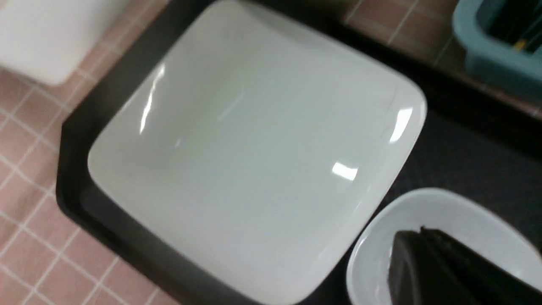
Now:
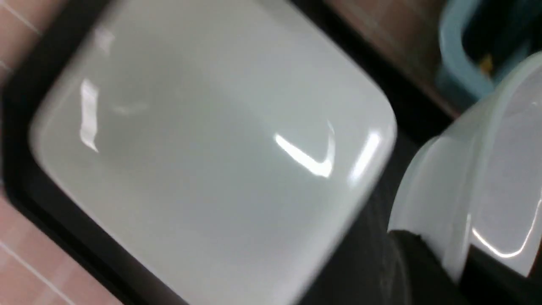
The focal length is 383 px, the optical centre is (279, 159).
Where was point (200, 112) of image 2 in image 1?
[201, 100]
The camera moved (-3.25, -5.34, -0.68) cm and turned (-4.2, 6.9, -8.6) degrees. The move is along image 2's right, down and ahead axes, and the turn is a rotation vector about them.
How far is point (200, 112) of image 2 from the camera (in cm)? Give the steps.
Match in image 1: (201, 100)
Lens distortion: small
With the camera's turn undone = (201, 100) rotated by (4.2, -6.9, 8.6) degrees = (163, 53)
Parallax in y = 53 - 112 = -59 px
Pixels from centre = 53 - 159 = -106 px
Depth = (focal length · move down - pixels from centre · move ahead) / parallax = (383 · (-5.34) - (-106) · (-0.68)) / (-59) = (-2045.22 - 72.08) / (-59) = -2117.3 / (-59) = 35.9 cm
